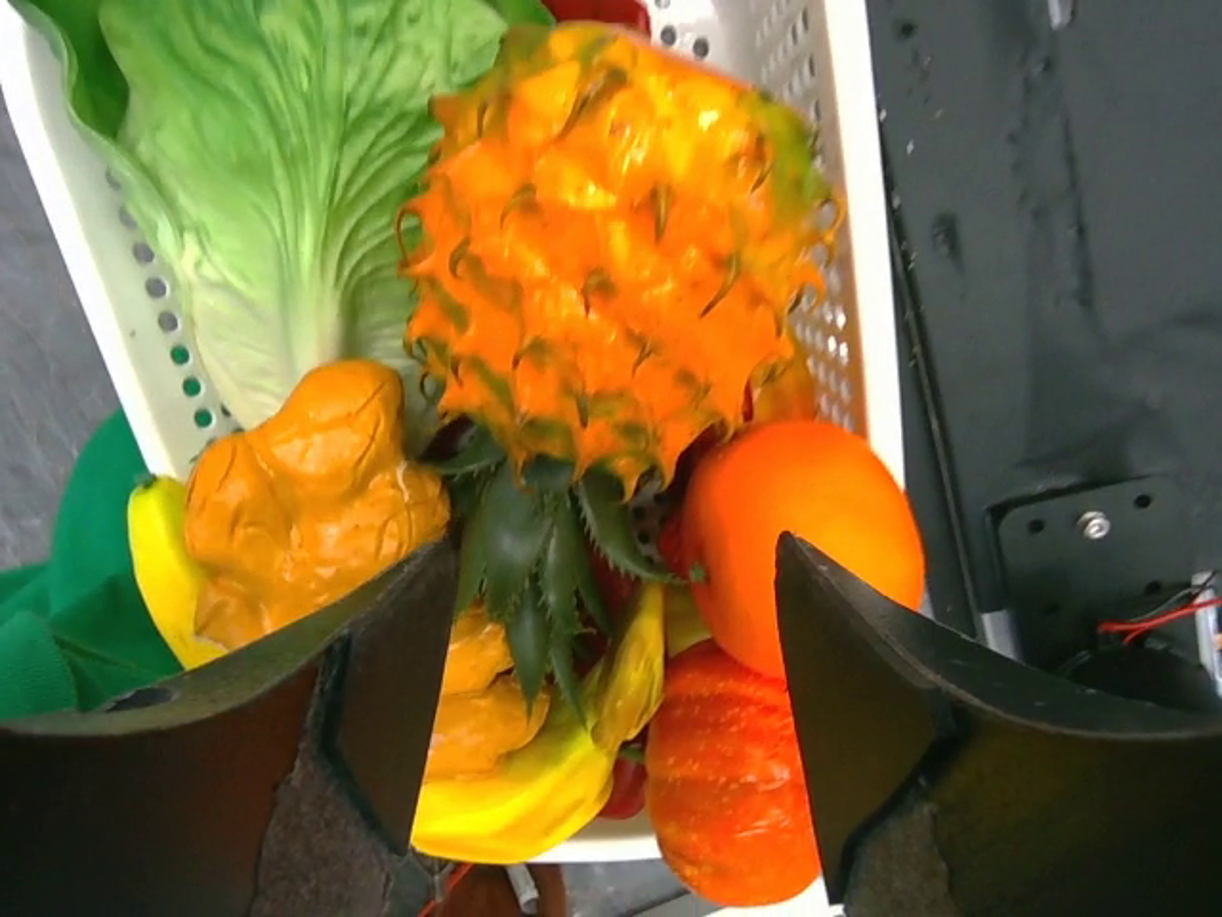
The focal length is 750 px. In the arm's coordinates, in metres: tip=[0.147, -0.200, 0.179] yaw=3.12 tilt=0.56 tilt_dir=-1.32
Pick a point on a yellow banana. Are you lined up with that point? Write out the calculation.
Yellow banana: pixel (167, 574)
Spot straight below the gripper: (644, 477)
Offset right in the picture ≈ -0.132 m
Offset up in the picture ≈ -0.031 m
Picture right, in the arm's axes = (cos(yaw), sin(yaw)) = (cos(3.12), sin(3.12)) = (-1.000, 0.022)
Picture up, in the arm's axes = (-sin(yaw), cos(yaw)) = (-0.022, -1.000)
Move = offset right · picture right + offset up · picture up = -0.132 · (-1.000, 0.022) + (-0.031) · (-0.022, -1.000) = (0.133, 0.028) m
Goal = tip + move = (0.147, -0.200) + (0.133, 0.028) = (0.280, -0.172) m
Length of the move = √(0.133² + 0.028²) = 0.136 m
Lined up (within 0.02 m)? 0.136 ≥ 0.02, so no
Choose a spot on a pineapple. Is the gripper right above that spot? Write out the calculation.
Pineapple: pixel (608, 268)
Spot straight below the gripper: (644, 477)
Offset right in the picture ≈ -0.004 m
Offset up in the picture ≈ 0.053 m
Picture right, in the arm's axes = (cos(yaw), sin(yaw)) = (cos(3.12), sin(3.12)) = (-1.000, 0.022)
Picture up, in the arm's axes = (-sin(yaw), cos(yaw)) = (-0.022, -1.000)
Move = offset right · picture right + offset up · picture up = -0.004 · (-1.000, 0.022) + 0.053 · (-0.022, -1.000) = (0.003, -0.053) m
Goal = tip + move = (0.147, -0.200) + (0.003, -0.053) = (0.150, -0.253) m
Length of the move = √(0.003² + (-0.053)²) = 0.053 m
Lined up (within 0.02 m)? 0.053 ≥ 0.02, so no
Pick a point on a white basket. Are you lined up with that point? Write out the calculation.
White basket: pixel (804, 48)
Spot straight below the gripper: (644, 477)
Offset right in the picture ≈ 0.036 m
Offset up in the picture ≈ 0.106 m
Picture right, in the arm's axes = (cos(yaw), sin(yaw)) = (cos(3.12), sin(3.12)) = (-1.000, 0.022)
Picture up, in the arm's axes = (-sin(yaw), cos(yaw)) = (-0.022, -1.000)
Move = offset right · picture right + offset up · picture up = 0.036 · (-1.000, 0.022) + 0.106 · (-0.022, -1.000) = (-0.038, -0.105) m
Goal = tip + move = (0.147, -0.200) + (-0.038, -0.105) = (0.109, -0.305) m
Length of the move = √((-0.038)² + (-0.105)²) = 0.112 m
Lined up (within 0.02 m)? 0.112 ≥ 0.02, so no
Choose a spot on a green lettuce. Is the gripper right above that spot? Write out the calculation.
Green lettuce: pixel (264, 132)
Spot straight below the gripper: (644, 477)
Offset right in the picture ≈ -0.106 m
Offset up in the picture ≈ 0.084 m
Picture right, in the arm's axes = (cos(yaw), sin(yaw)) = (cos(3.12), sin(3.12)) = (-1.000, 0.022)
Picture up, in the arm's axes = (-sin(yaw), cos(yaw)) = (-0.022, -1.000)
Move = offset right · picture right + offset up · picture up = -0.106 · (-1.000, 0.022) + 0.084 · (-0.022, -1.000) = (0.104, -0.086) m
Goal = tip + move = (0.147, -0.200) + (0.104, -0.086) = (0.251, -0.286) m
Length of the move = √(0.104² + (-0.086)²) = 0.135 m
Lined up (within 0.02 m)? 0.135 ≥ 0.02, so no
